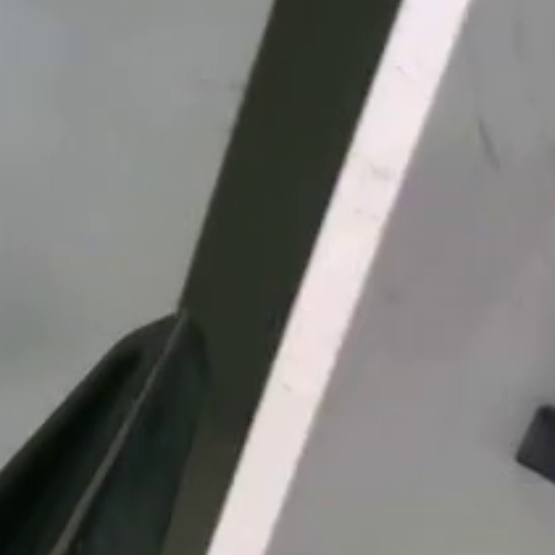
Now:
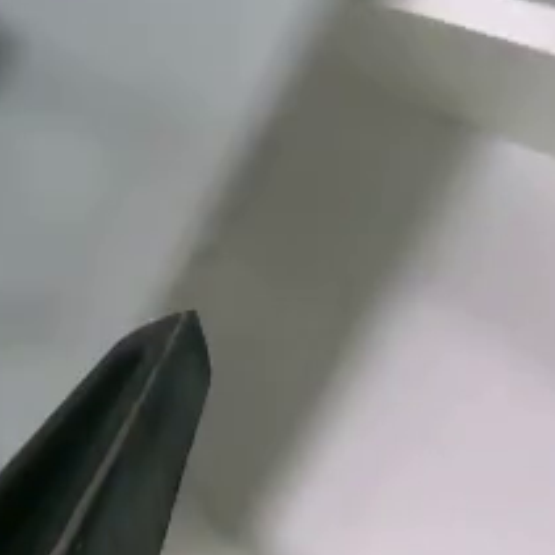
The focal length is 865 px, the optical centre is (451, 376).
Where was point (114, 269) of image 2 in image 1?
[67, 267]
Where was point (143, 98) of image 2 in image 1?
out of view
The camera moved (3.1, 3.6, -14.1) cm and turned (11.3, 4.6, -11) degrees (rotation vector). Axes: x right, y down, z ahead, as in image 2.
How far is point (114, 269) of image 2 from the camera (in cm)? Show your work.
In image 1: (67, 267)
Lens distortion: small
Corrected for the turn = (67, 267) rotated by (-11.3, -4.6, 11) degrees = (0, 357)
Parallax in x = 0 - 114 = -114 px
Pixels from centre = 0 - 451 = -451 px
Depth = (focal length * move right - pixels from centre * move ahead) / parallax = (865 * 3.1 - (-451) * (-14.1)) / (-114) = (2681.5 - 6359.1) / (-114) = -3677.6 / (-114) = 32.3 cm
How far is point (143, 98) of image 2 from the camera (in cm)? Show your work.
In image 1: out of view, so can't triangulate
Depth: about 30.0 cm
